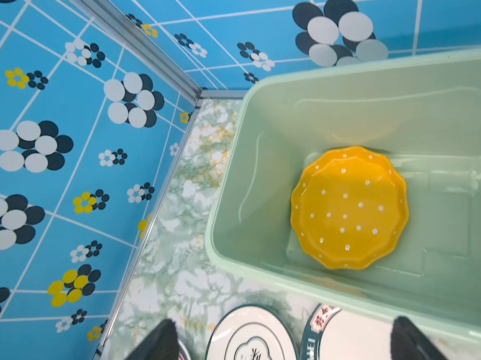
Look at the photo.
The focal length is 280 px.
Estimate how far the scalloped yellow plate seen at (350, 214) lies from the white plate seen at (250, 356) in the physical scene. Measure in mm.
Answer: 279 mm
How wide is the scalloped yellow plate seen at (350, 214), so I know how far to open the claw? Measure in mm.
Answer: 191 mm
